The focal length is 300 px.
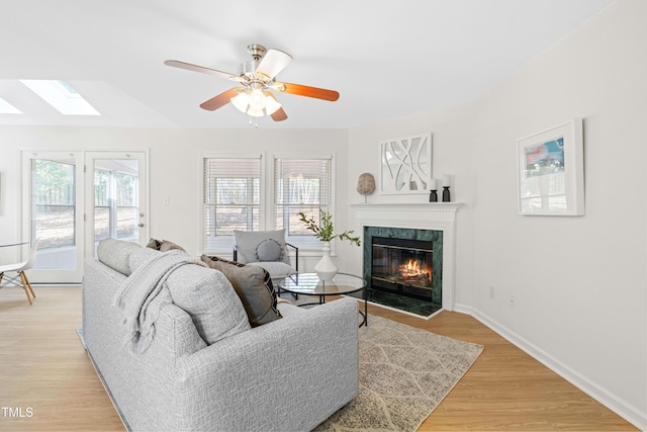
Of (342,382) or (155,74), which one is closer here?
(342,382)

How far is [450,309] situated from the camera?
339cm

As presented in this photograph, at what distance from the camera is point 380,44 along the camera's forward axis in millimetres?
2189

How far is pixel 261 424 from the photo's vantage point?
3.98ft

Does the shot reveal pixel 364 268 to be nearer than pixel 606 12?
No

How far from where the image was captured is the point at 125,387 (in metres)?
1.50

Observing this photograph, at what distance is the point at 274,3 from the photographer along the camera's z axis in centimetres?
178

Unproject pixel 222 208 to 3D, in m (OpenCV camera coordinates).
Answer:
(-1.48, -0.10, 4.44)

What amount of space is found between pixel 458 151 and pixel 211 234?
11.4 feet

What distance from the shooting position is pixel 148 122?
4211 mm

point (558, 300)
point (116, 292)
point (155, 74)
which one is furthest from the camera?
point (155, 74)

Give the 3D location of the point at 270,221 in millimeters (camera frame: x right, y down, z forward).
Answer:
(-779, 74, 4426)

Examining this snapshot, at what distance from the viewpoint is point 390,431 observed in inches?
60.6

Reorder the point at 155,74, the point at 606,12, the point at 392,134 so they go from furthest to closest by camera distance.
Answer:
the point at 392,134, the point at 155,74, the point at 606,12

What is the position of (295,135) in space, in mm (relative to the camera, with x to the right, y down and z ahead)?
(-406, -1182, 4406)

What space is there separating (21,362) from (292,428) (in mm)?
2185

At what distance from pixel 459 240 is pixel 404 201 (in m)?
0.80

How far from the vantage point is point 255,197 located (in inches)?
175

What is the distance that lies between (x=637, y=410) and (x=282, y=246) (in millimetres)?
3286

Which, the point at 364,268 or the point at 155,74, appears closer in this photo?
the point at 155,74

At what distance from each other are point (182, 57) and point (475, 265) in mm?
3358

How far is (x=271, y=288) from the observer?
1.50 metres

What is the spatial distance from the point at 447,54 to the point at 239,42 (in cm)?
157
